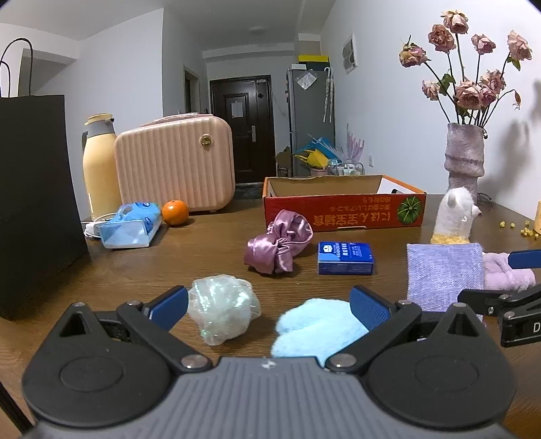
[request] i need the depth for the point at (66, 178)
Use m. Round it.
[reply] 0.36 metres
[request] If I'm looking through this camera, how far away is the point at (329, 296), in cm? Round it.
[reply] 28 centimetres
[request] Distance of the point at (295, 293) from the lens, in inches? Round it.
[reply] 12 inches
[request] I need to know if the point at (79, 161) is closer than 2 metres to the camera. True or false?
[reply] False
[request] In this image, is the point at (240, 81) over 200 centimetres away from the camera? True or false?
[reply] True
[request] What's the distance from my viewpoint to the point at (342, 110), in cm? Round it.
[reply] 256 centimetres
